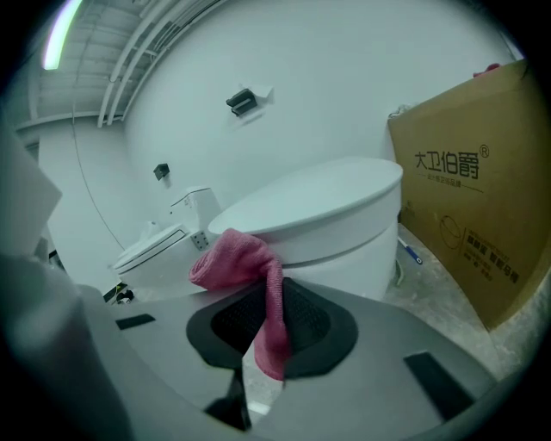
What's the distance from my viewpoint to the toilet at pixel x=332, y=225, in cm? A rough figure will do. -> 11
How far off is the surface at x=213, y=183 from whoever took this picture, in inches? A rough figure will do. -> 39
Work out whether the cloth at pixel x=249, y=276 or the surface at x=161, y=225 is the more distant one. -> surface at x=161, y=225
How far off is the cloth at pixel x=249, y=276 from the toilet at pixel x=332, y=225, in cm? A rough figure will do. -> 9
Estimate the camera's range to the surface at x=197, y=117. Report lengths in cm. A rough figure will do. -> 79
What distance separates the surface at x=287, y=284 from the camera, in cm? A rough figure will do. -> 10
